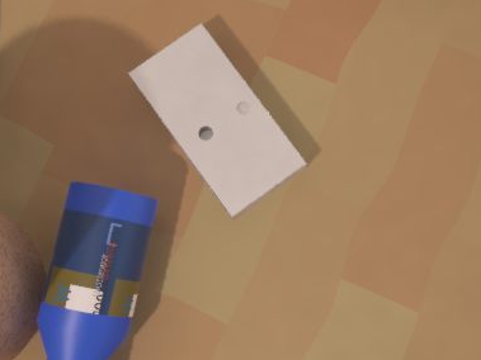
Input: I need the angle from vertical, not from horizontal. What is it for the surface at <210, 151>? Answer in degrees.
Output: 90
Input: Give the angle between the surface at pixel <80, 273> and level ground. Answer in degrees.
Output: 3
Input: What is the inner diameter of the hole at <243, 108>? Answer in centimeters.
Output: 0.8
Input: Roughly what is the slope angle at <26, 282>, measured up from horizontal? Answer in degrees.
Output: 89
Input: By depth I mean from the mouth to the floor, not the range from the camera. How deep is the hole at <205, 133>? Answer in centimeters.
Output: 1.1
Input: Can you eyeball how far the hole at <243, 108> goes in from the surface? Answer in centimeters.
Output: 0.3
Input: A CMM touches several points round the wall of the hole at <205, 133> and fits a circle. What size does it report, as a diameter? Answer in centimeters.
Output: 0.8
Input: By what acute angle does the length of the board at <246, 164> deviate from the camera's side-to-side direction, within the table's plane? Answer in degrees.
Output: 54
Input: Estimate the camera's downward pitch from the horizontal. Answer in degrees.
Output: 81
